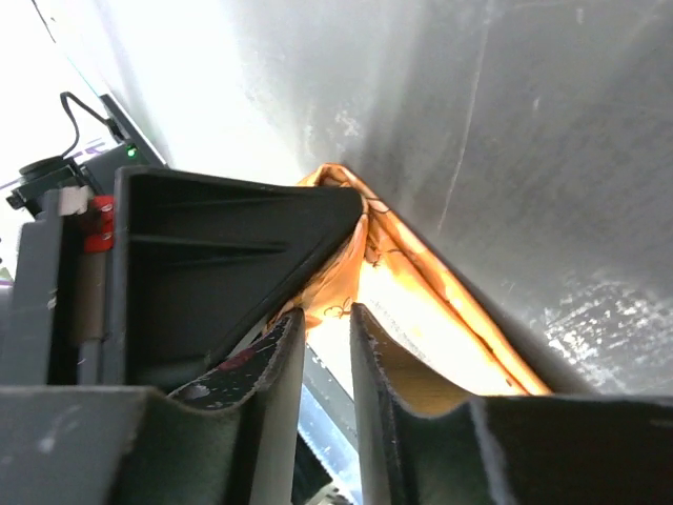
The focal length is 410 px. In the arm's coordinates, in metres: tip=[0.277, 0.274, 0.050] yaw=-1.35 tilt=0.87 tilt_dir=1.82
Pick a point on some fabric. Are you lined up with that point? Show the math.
Fabric: at (384, 268)
Going straight down, the gripper lands at: (348, 295)
Gap right in the picture: about -0.002 m
Gap up in the picture: about -0.005 m (measured in the arm's xy plane; from this camera angle, the point appears above the landing spot)
Picture right, in the arm's axes = (cos(yaw), sin(yaw)) = (cos(-1.35), sin(-1.35)) = (0.219, -0.976)
Picture up, in the arm's axes = (-sin(yaw), cos(yaw)) = (0.976, 0.219)
Move = gap right * picture right + gap up * picture up = -0.002 * (0.219, -0.976) + (-0.005) * (0.976, 0.219) = (-0.005, 0.001) m
Target = tip + move = (0.277, 0.274) + (-0.005, 0.001) = (0.272, 0.275) m
Length of the move = sqrt((-0.005)^2 + 0.001^2) = 0.005 m
Lined up (within 0.02 m)? 0.005 < 0.02, so yes
